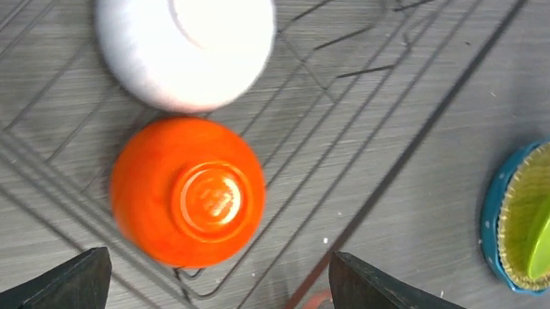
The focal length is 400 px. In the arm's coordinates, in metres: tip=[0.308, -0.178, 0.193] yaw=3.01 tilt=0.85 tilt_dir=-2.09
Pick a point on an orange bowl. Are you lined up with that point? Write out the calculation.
Orange bowl: pixel (186, 191)
Spot straight below the gripper: (151, 221)
Gap right in the picture ≈ 0.018 m
Gap up in the picture ≈ 0.018 m
Picture right, in the arm's axes = (cos(yaw), sin(yaw)) = (cos(3.01), sin(3.01)) = (-0.991, 0.131)
Picture up, in the arm's axes = (-sin(yaw), cos(yaw)) = (-0.131, -0.991)
Move = gap right × picture right + gap up × picture up = 0.018 × (-0.991, 0.131) + 0.018 × (-0.131, -0.991) = (-0.020, -0.015) m
New position = tip + move = (0.308, -0.178) + (-0.020, -0.015) = (0.288, -0.193) m
Distance to move = √((-0.020)² + (-0.015)²) = 0.025 m
Lined up (within 0.02 m)? 0.025 ≥ 0.02, so no
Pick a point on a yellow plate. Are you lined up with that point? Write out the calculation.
Yellow plate: pixel (523, 198)
Spot straight below the gripper: (151, 221)
Gap right in the picture ≈ 0.424 m
Gap up in the picture ≈ 0.000 m
Picture right, in the arm's axes = (cos(yaw), sin(yaw)) = (cos(3.01), sin(3.01)) = (-0.991, 0.131)
Picture up, in the arm's axes = (-sin(yaw), cos(yaw)) = (-0.131, -0.991)
Move = gap right × picture right + gap up × picture up = 0.424 × (-0.991, 0.131) + 0.000 × (-0.131, -0.991) = (-0.420, 0.056) m
New position = tip + move = (0.308, -0.178) + (-0.420, 0.056) = (-0.112, -0.122) m
Distance to move = √((-0.420)² + 0.056²) = 0.424 m
Lined up (within 0.02 m)? 0.424 ≥ 0.02, so no
